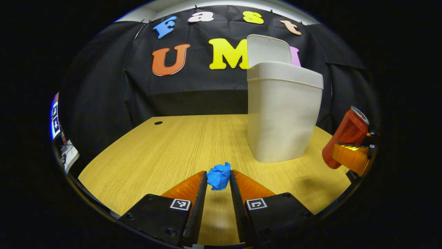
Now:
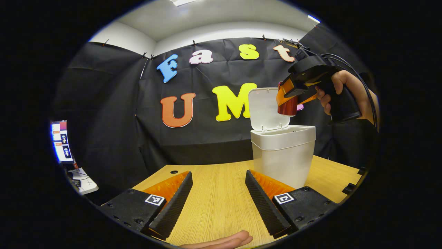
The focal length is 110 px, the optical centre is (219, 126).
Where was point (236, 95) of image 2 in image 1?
[234, 47]
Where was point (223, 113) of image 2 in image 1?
[218, 62]
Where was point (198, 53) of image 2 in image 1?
[199, 14]
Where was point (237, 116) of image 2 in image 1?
[232, 66]
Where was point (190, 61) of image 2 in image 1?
[189, 19]
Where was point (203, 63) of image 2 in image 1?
[203, 21]
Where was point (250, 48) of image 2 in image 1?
[255, 15]
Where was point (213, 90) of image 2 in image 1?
[210, 41]
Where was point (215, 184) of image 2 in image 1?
[201, 133]
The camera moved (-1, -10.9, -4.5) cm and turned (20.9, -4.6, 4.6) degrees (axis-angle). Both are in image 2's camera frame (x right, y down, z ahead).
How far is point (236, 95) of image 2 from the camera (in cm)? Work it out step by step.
In image 1: (234, 47)
Lens distortion: too large to triangulate
Depth by eye ≈ 76.7 cm
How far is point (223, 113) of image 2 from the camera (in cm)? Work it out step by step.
In image 1: (218, 62)
Lens distortion: too large to triangulate
Depth by eye ≈ 76.1 cm
